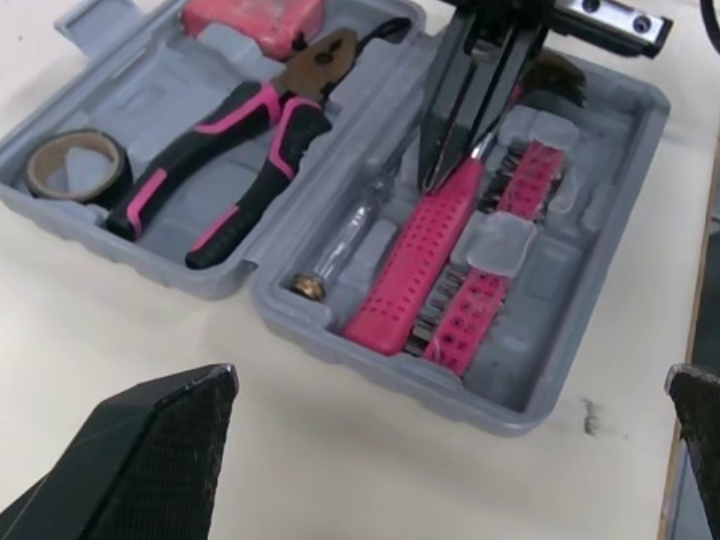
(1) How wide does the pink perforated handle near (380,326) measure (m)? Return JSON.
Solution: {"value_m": 0.021}
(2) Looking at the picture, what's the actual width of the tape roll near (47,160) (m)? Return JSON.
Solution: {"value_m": 0.043}
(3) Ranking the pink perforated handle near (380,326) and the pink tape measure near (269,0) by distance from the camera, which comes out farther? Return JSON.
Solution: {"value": "pink tape measure"}
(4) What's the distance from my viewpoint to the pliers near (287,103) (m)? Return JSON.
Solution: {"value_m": 0.285}
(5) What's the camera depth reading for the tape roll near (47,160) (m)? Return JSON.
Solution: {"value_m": 0.268}
